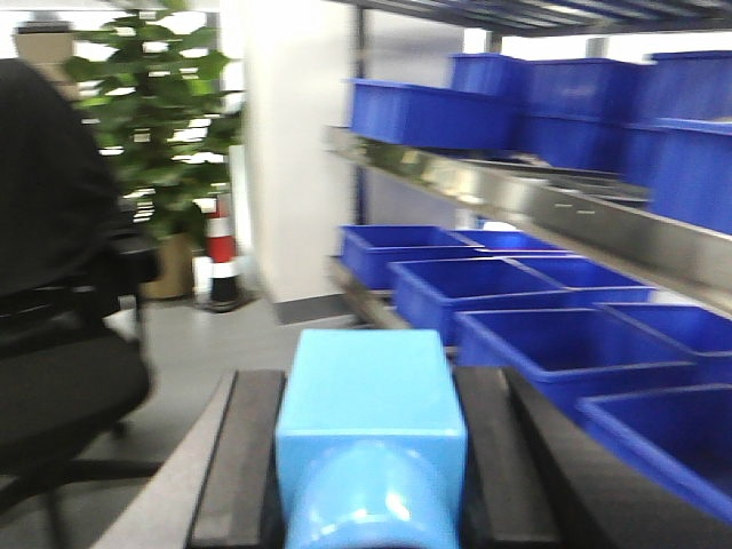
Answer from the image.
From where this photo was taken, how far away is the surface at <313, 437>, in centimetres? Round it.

9 cm

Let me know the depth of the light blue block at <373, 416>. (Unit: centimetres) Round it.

9 cm

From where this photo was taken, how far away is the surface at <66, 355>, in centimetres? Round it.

144 cm

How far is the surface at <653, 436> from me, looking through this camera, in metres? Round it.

1.21 m

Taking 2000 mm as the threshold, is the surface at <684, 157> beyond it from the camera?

No

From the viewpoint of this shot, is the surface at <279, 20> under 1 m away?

No

